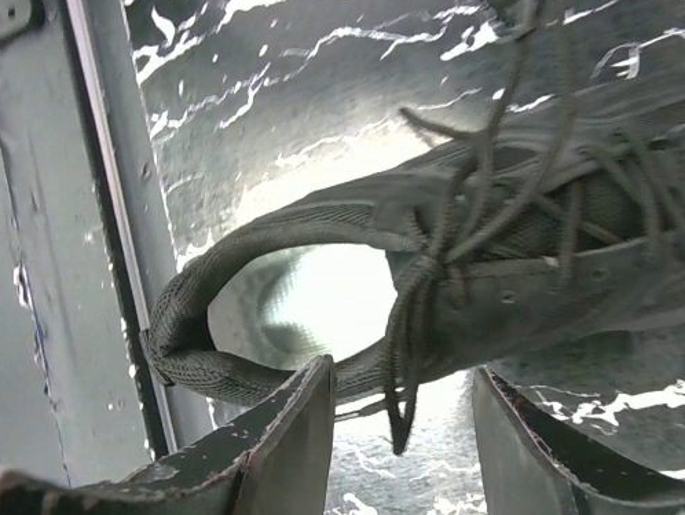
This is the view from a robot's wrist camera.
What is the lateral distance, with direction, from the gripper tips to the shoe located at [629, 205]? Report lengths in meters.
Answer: Roughly 0.073 m to the right for the shoe located at [629, 205].
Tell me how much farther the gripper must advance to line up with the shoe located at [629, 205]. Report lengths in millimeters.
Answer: That'd be 53 mm.
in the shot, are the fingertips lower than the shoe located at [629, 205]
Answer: Yes.
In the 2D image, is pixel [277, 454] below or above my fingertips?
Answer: Pixel [277, 454] appears below the fingertips in the 2D image.
